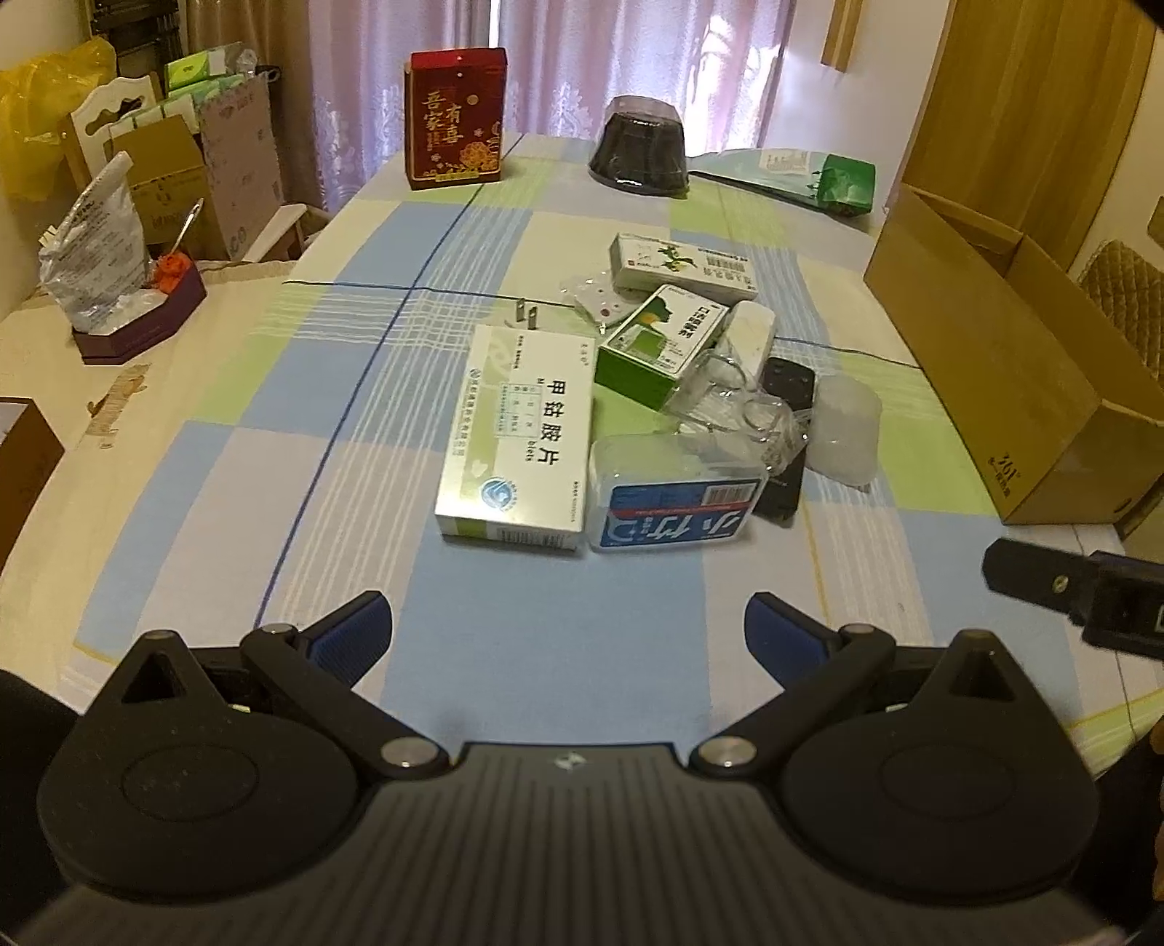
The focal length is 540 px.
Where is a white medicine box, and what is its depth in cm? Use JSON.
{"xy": [517, 444], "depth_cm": 26.4}
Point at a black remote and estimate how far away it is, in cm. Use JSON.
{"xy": [785, 487], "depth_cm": 29.0}
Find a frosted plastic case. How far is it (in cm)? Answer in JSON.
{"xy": [844, 430], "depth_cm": 35.7}
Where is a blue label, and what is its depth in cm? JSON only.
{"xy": [674, 503], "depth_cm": 25.1}
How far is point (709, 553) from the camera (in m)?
0.274
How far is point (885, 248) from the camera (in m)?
0.473
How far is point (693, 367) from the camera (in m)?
0.340
